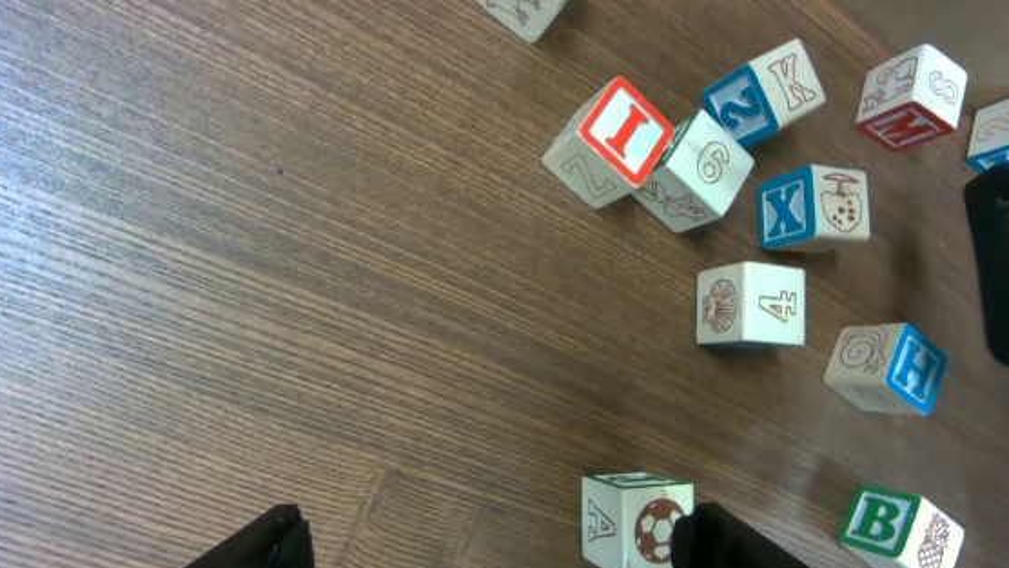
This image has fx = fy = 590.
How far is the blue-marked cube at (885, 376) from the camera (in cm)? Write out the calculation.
Actual span ~ 3.7 cm
Edge pixels: (883, 410), (889, 325)
Span in pixels = sqrt((889 - 883)**2 + (410 - 325)**2) = 85 px
Depth = focal length * actual span / span in pixels = 590 * 3.7 / 85 = 25.7 cm
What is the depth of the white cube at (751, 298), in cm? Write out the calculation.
Actual span ~ 3.1 cm
Edge pixels: (751, 264), (751, 345)
Span in pixels = 345 - 264 = 81 px
Depth = focal length * actual span / span in pixels = 590 * 3.1 / 81 = 22.6 cm
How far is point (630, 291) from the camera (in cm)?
23.6
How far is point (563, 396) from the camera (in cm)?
22.2
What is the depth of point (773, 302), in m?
0.222
